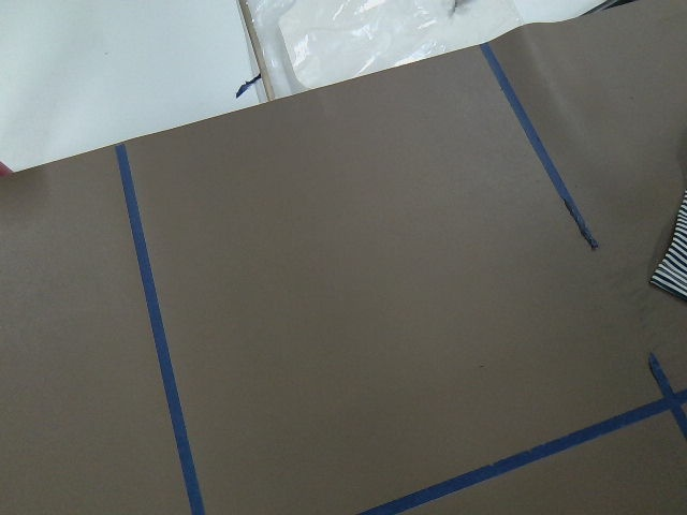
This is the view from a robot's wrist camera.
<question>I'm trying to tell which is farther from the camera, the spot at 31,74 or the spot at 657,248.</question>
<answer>the spot at 31,74</answer>
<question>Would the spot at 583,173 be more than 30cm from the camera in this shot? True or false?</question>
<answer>true</answer>
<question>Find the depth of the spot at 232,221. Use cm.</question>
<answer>48.0cm</answer>
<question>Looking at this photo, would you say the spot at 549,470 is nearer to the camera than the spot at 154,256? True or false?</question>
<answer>true</answer>
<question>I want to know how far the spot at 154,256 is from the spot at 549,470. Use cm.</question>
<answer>39.2cm</answer>
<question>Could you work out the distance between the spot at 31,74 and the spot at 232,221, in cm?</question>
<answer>40.6cm</answer>
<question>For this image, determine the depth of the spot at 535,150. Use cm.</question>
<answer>50.5cm</answer>
